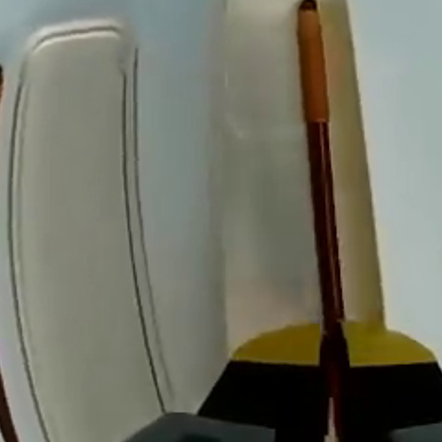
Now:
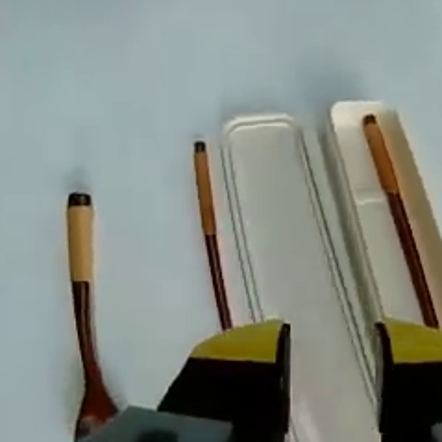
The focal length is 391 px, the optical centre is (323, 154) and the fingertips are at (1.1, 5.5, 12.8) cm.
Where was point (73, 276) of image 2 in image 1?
out of view
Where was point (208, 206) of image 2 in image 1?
out of view
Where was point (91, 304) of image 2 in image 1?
out of view
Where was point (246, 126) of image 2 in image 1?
[57, 39]
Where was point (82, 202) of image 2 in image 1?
out of view
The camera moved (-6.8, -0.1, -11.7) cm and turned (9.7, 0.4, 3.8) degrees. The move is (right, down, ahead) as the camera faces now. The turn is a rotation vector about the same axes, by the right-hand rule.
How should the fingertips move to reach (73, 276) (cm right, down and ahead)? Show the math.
Same point in image 1: out of view, so can't triangulate
Estimated depth: about 17.8 cm
Right of the camera: about -14.0 cm
Down from the camera: about 6.9 cm
From the fingertips = (right, down, depth) - fingertips = (-14.0, 6.9, 17.8) - (1.1, 5.5, 12.8) = (-15.1, 1.4, 5.0) cm
Between the fingers? no
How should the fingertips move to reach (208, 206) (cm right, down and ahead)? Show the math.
Same point in image 1: out of view, so can't triangulate
Estimated depth: about 22.5 cm
Right of the camera: about -6.9 cm
Down from the camera: about 3.1 cm
From the fingertips = (right, down, depth) - fingertips = (-6.9, 3.1, 22.5) - (1.1, 5.5, 12.8) = (-8.0, -2.4, 9.7) cm
Between the fingers? no
